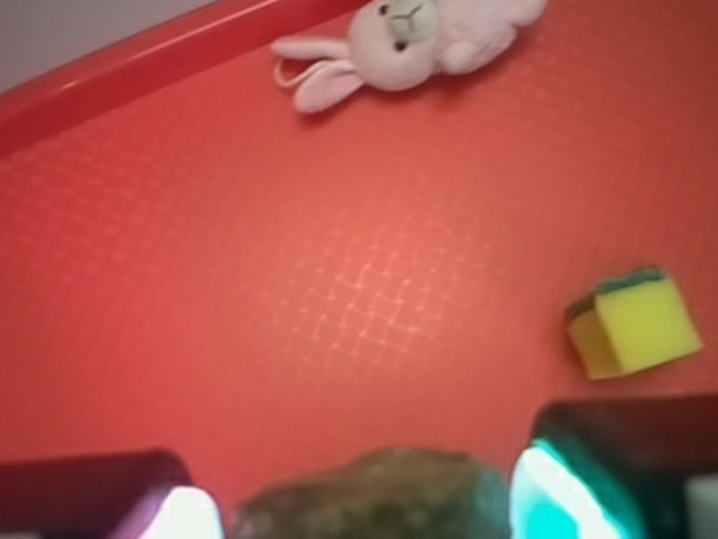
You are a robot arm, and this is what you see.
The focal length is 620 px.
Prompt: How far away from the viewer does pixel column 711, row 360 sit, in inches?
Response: 9.4 in

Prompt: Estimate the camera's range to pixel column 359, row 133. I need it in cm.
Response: 25.6 cm

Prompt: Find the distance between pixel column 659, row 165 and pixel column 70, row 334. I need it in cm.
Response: 25.0 cm

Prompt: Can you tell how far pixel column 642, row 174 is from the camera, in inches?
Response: 9.9 in

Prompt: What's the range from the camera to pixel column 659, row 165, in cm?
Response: 25.3 cm

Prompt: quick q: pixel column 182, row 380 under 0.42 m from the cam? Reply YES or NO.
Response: YES

